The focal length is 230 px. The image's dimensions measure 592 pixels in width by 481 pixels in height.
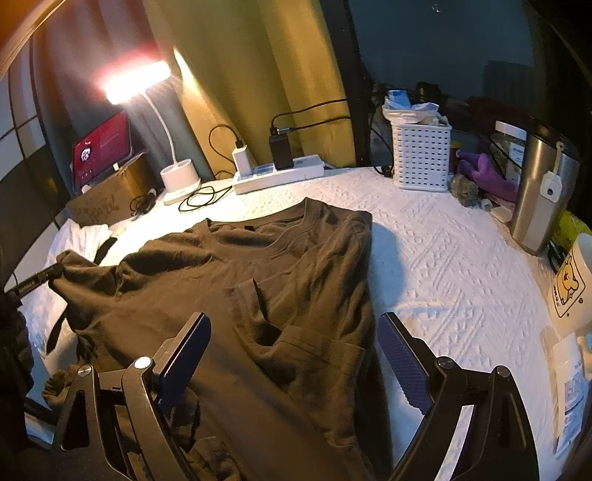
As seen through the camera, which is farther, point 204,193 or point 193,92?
point 204,193

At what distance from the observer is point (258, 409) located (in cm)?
15.0

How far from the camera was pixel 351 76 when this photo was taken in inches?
11.35

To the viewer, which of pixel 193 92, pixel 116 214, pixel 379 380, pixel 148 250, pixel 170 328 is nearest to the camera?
pixel 379 380

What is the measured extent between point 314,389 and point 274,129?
41.8 cm

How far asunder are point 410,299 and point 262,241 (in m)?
0.196

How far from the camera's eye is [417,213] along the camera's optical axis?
11.33 inches

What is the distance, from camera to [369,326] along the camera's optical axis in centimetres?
16.5

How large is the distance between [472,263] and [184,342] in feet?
0.912

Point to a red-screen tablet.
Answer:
(102, 148)

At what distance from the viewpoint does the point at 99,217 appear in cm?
46.5

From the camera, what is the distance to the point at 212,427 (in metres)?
0.135

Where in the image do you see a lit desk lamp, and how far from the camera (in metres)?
(178,174), 0.489 metres

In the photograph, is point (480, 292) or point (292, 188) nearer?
point (480, 292)

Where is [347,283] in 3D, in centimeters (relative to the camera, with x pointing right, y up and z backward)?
(4.6, -2.6, -19.7)

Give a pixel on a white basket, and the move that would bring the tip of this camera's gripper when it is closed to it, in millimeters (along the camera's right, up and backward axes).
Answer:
[420, 155], offset (192, 187, -160)

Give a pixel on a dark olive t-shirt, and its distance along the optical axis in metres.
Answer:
(281,281), 0.244 metres

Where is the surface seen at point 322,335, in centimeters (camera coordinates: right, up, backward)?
(2.3, -6.5, -17.6)

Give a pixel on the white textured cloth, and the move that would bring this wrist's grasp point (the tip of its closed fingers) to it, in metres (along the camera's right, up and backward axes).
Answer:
(444, 259), offset (0.169, 0.030, -0.090)

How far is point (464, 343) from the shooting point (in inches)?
5.83

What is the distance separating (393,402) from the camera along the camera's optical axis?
0.444ft

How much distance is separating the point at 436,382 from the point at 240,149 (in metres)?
0.467
